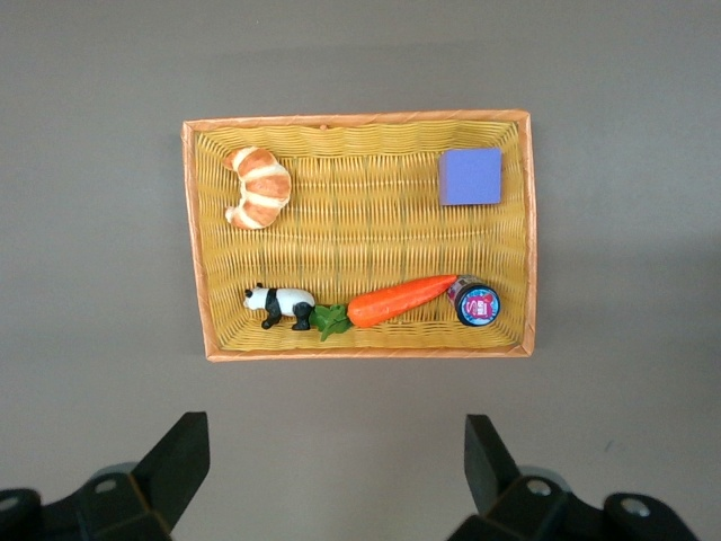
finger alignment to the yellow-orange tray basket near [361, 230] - right 0.6cm, up 8.4cm
